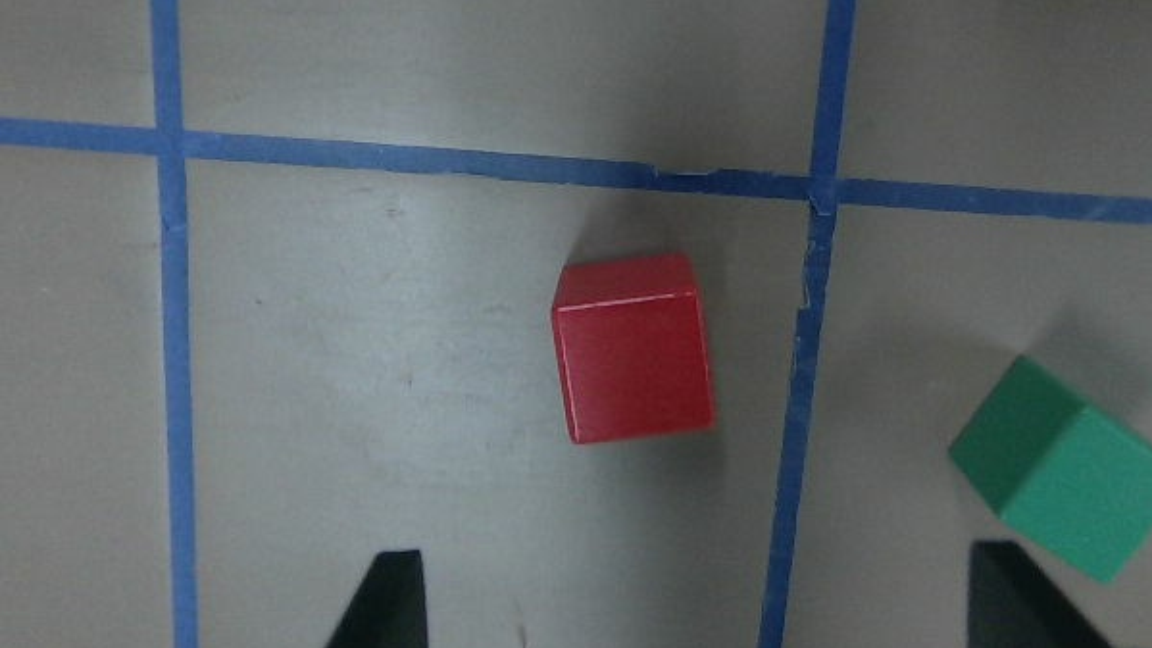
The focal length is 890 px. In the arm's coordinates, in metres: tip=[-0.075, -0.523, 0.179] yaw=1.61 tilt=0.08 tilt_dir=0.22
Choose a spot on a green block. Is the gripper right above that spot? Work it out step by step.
Green block: at (1074, 481)
Going straight down, the gripper lands at: (656, 353)
Error right in the image: about 0.138 m
Error up in the image: about -0.049 m
Image right, in the arm's axes = (cos(yaw), sin(yaw)) = (cos(1.61), sin(1.61)) = (-0.039, 0.999)
Image up, in the arm's axes = (-sin(yaw), cos(yaw)) = (-0.999, -0.039)
Move = error right * image right + error up * image up = 0.138 * (-0.039, 0.999) + (-0.049) * (-0.999, -0.039) = (0.044, 0.140) m
New position = tip + move = (-0.075, -0.523) + (0.044, 0.140) = (-0.031, -0.383) m
Distance to move = sqrt(0.044^2 + 0.140^2) = 0.147 m
Lined up (within 0.02 m)? 0.147 >= 0.02, so no
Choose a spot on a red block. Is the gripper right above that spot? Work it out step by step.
Red block: at (626, 318)
Going straight down, the gripper lands at: (656, 353)
Error right in the image: about -0.010 m
Error up in the image: about 0.012 m
Image right, in the arm's axes = (cos(yaw), sin(yaw)) = (cos(1.61), sin(1.61)) = (-0.039, 0.999)
Image up, in the arm's axes = (-sin(yaw), cos(yaw)) = (-0.999, -0.039)
Move = error right * image right + error up * image up = -0.010 * (-0.039, 0.999) + 0.012 * (-0.999, -0.039) = (-0.012, -0.010) m
New position = tip + move = (-0.075, -0.523) + (-0.012, -0.010) = (-0.087, -0.533) m
Distance to move = sqrt((-0.012)^2 + (-0.010)^2) = 0.016 m
Lined up (within 0.02 m)? 0.016 < 0.02, so yes
